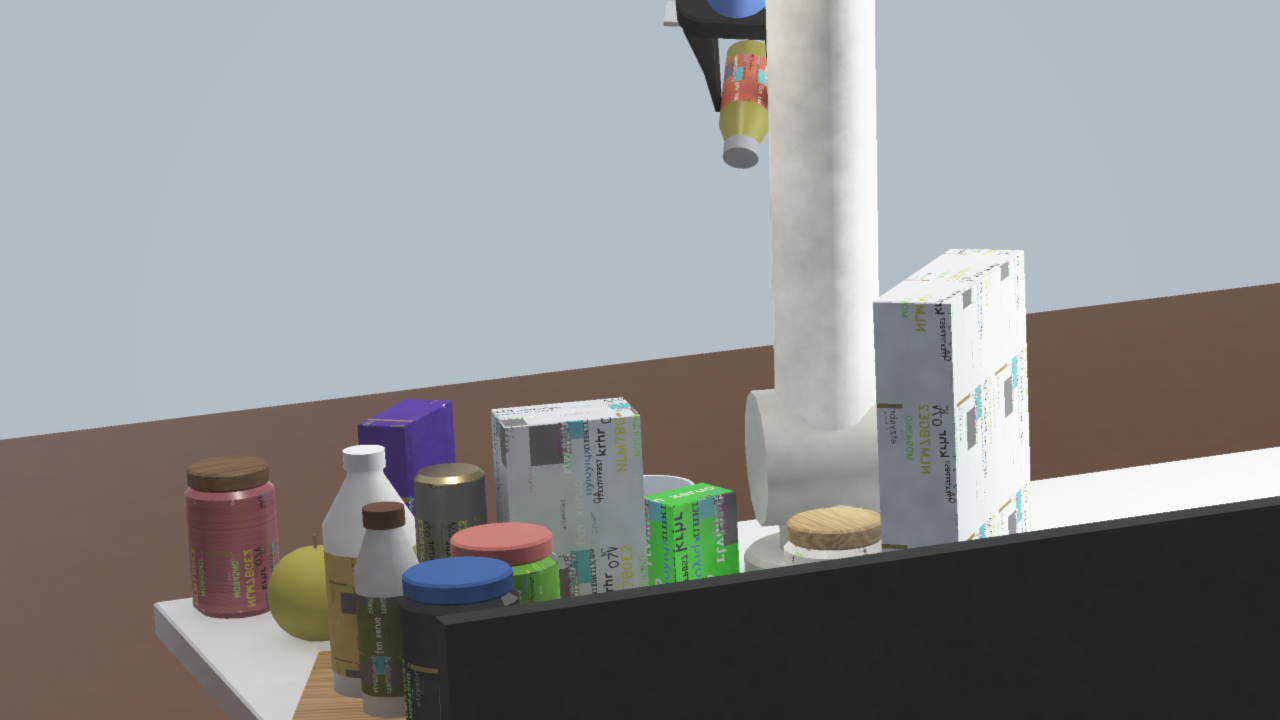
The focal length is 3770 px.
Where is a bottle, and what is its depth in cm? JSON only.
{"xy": [382, 607], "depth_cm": 263.5}
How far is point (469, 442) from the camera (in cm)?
695.5
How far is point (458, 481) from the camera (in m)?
2.78
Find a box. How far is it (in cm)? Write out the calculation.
Location: (577, 488)
Edges: (496, 503), (643, 494)
Apparent size = √((643 - 496)² + (503 - 494)²) = 147 px
Actual size ≈ 10.9 cm
Depth = focal length × actual size / apparent size = 3770 × 10.9 / 147 = 279.5 cm
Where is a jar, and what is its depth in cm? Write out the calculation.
Location: (231, 535)
Edges: (226, 456), (238, 617)
Apparent size = √((238 - 226)² + (617 - 456)²) = 161 px
Actual size ≈ 12.6 cm
Depth = focal length × actual size / apparent size = 3770 × 12.6 / 161 = 295.0 cm
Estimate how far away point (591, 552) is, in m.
2.78
